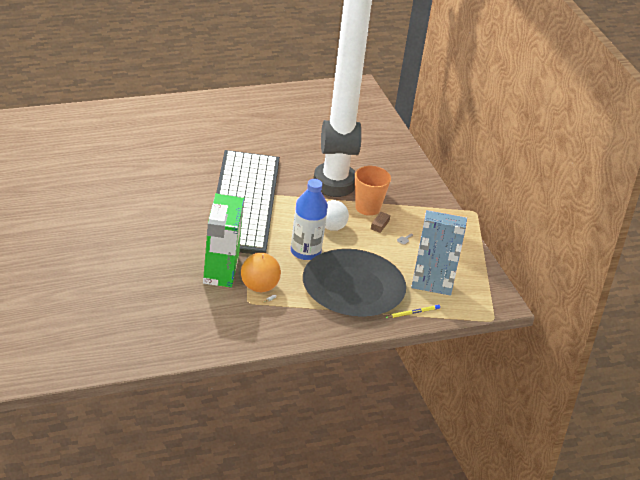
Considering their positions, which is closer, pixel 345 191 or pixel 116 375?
pixel 116 375

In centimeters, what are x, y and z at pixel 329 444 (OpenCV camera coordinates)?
(2.5, 54.8, 394.0)

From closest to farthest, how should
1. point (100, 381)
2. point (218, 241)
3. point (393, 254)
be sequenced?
point (100, 381) < point (218, 241) < point (393, 254)

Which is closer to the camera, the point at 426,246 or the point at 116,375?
the point at 116,375

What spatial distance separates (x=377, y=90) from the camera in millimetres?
3736

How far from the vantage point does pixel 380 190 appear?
326.4 cm

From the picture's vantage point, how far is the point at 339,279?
122.86 inches

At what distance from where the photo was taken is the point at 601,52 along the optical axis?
2.99m

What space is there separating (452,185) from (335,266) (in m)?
0.71

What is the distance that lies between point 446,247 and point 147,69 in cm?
249.4

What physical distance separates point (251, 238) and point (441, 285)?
42.2 cm

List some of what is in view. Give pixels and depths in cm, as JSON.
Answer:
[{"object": "block", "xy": [380, 222], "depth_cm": 327.2}, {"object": "bottle", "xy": [309, 222], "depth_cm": 310.2}]

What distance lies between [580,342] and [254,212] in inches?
30.40

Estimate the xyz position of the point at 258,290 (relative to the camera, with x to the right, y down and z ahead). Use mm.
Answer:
(-127, 104, 3037)

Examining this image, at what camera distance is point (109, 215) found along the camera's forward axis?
321.2 cm

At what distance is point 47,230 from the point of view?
3.15 m

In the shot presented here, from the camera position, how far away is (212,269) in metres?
3.04

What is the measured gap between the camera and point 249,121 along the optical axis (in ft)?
11.68
